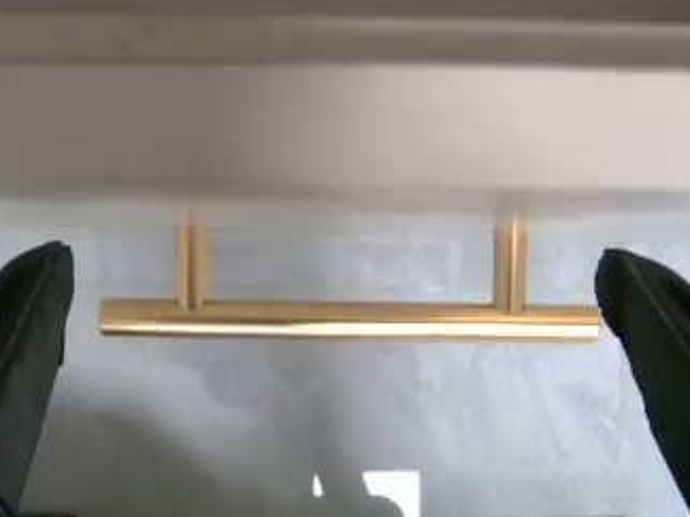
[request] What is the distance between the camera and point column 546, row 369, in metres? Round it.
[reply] around 0.68 metres
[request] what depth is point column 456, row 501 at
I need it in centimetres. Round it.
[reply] around 67 centimetres
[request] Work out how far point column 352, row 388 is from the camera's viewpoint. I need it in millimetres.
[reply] around 662 millimetres
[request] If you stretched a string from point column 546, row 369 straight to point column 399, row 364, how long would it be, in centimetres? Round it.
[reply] around 14 centimetres
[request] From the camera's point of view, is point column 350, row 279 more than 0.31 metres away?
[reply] yes
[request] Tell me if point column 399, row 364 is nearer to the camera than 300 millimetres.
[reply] no
